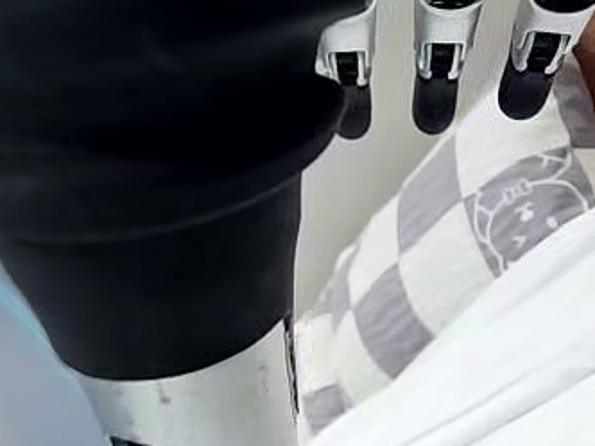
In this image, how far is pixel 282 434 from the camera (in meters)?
0.08

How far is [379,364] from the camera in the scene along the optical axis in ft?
2.36

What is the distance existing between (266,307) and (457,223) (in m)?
0.58

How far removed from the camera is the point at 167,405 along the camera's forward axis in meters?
0.07

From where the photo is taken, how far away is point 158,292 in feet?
0.21

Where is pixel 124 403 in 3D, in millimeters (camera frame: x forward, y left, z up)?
(69, 21, -23)

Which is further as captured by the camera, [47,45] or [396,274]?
[396,274]

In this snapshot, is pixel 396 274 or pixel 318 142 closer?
pixel 318 142

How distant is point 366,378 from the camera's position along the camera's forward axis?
2.428 feet

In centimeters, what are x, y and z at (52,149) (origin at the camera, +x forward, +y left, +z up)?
(5.6, 2.4, 0.7)

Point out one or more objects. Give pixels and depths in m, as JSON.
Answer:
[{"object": "checked pillow", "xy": [465, 226], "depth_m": 0.606}]

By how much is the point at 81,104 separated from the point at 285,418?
5.2 cm

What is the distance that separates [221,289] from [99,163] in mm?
20

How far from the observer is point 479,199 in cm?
59.4

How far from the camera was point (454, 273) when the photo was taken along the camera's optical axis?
610 mm

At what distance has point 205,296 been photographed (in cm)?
6.5

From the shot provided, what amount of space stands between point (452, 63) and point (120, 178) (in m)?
0.15
